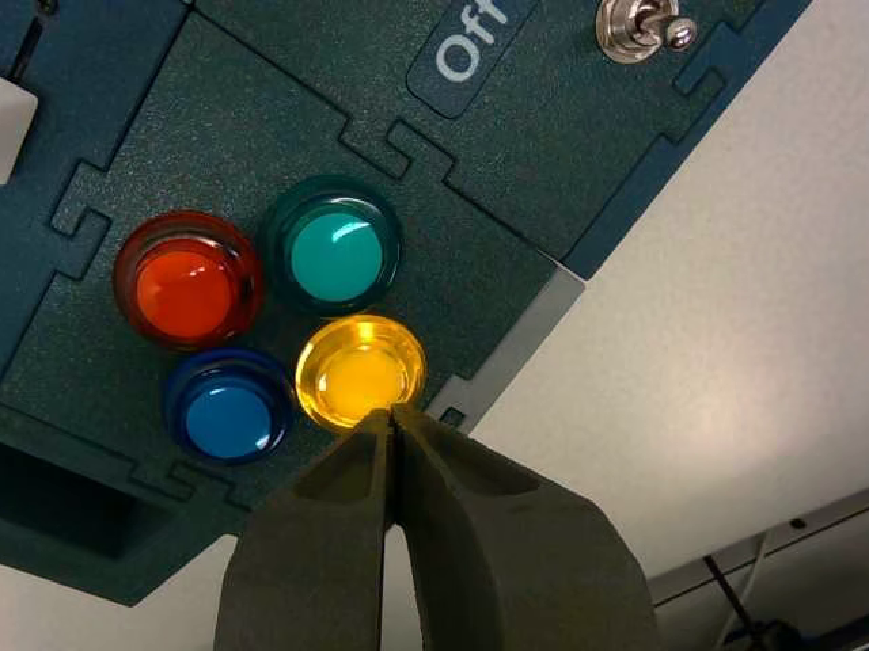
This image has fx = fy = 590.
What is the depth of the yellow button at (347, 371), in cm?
14.9
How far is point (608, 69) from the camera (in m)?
0.13
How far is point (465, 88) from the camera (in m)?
0.13
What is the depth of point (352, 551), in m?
0.07
